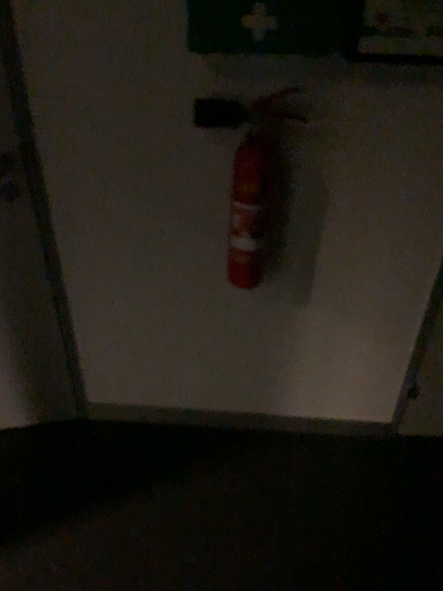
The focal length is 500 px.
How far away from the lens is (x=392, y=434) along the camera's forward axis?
1.86 m

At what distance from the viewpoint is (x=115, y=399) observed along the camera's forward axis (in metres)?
1.86

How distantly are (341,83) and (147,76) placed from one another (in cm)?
47

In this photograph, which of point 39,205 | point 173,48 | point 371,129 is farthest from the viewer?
point 39,205

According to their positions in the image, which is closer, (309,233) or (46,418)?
(309,233)

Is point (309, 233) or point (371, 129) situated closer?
point (371, 129)

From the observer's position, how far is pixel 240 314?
161cm

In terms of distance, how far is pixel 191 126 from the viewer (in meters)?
1.27

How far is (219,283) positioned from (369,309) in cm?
48

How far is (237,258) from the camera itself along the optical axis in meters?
1.39

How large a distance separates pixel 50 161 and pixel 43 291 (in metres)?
0.43

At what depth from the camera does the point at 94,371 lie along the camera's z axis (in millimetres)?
1786

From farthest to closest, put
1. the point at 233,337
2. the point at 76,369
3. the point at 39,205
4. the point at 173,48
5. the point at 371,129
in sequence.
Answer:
1. the point at 76,369
2. the point at 233,337
3. the point at 39,205
4. the point at 371,129
5. the point at 173,48

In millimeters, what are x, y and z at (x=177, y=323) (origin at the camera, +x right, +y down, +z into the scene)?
(-141, 112, 1646)

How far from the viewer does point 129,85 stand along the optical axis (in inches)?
48.1

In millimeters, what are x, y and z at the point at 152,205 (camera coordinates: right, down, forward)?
(-192, -234, 1405)

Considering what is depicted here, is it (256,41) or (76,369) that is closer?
(256,41)

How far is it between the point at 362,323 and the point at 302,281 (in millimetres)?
260

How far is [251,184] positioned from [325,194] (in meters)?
0.24

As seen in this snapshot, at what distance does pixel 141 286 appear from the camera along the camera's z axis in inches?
61.6

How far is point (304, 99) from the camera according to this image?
1.23 metres

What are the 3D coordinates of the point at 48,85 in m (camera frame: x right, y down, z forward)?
(-0.42, -0.50, 1.23)

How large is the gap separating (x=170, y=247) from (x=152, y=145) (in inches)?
12.1
